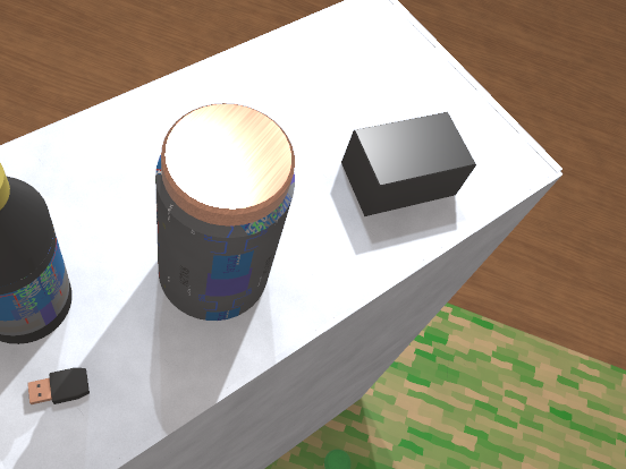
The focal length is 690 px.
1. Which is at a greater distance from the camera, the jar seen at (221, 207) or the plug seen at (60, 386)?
the plug
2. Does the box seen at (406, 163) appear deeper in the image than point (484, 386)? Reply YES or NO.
NO
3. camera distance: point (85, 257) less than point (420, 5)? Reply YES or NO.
YES
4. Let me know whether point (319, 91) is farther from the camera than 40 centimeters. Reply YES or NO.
YES
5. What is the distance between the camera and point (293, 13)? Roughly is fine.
254 centimeters
